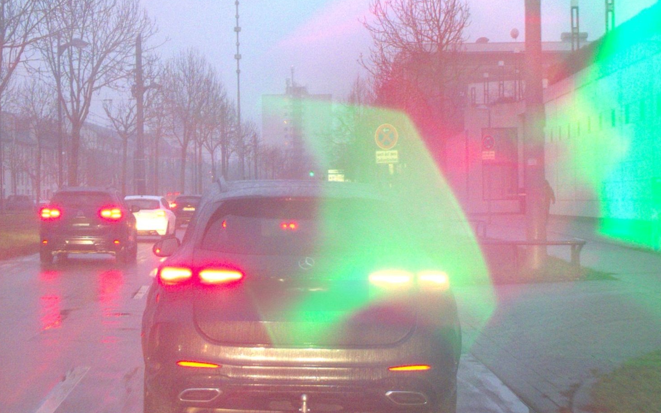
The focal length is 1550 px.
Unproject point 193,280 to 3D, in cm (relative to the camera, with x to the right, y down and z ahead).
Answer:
(-73, 39, 821)

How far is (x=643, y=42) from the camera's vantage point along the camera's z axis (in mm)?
50316

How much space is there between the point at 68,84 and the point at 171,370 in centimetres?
4409

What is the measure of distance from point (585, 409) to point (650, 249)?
24163 millimetres

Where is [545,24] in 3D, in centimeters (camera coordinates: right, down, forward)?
(349, -294, 2520)

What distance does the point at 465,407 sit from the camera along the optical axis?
27.0 ft

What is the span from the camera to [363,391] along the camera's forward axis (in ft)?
26.8

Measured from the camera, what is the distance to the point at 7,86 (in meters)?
40.7

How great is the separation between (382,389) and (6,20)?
33695 millimetres

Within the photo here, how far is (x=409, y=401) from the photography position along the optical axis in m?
8.21

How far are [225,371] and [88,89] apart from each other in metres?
46.0

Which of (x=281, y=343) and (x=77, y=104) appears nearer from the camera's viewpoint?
(x=281, y=343)

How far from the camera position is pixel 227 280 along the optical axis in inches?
325

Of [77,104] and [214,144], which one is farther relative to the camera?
[77,104]

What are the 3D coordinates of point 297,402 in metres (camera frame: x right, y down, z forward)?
(-0.17, 1.02, 8.10)

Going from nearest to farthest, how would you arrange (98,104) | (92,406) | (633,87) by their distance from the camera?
(92,406) → (633,87) → (98,104)

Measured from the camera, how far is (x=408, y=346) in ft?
26.9

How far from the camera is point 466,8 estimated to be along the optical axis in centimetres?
4111

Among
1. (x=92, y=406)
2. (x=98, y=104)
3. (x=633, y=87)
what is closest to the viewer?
(x=92, y=406)

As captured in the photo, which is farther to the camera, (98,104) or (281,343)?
(98,104)

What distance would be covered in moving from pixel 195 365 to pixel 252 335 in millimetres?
334

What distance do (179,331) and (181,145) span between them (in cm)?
99

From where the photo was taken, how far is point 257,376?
8188 millimetres
